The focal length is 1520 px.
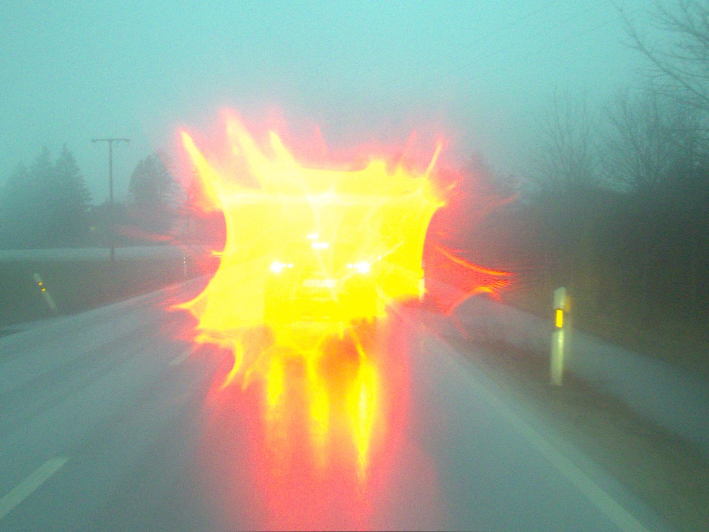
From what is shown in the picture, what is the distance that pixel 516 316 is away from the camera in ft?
54.1

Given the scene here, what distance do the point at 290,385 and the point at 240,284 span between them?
1661 millimetres

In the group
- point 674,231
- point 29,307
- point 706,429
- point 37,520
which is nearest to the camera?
point 37,520

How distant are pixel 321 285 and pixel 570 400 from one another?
23.3 feet

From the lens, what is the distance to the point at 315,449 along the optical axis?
22359 mm

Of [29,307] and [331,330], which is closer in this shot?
[331,330]

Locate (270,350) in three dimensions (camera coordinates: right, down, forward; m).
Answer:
(-1.24, 1.25, 22.49)

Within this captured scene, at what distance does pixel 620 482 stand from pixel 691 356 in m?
13.6

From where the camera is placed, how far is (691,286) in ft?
107

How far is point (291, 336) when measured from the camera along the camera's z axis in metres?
22.5

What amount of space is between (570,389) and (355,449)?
6.69 m

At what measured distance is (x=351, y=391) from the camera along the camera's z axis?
22505 millimetres

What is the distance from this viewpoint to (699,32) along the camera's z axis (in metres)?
31.7

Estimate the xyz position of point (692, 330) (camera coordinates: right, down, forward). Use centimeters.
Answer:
(637, 121, 2868)

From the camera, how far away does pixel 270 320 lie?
886 inches

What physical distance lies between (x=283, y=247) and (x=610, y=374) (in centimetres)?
734

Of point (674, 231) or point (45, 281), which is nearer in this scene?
point (45, 281)

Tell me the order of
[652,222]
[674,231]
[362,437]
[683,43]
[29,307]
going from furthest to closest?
[652,222]
[674,231]
[29,307]
[683,43]
[362,437]

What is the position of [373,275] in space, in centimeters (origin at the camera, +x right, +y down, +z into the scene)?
(28, 14, 2255)

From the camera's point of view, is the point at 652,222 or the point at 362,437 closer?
the point at 362,437

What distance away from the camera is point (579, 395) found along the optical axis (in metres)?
16.1

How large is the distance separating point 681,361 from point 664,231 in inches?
621

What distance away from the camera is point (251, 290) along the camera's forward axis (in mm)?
22462
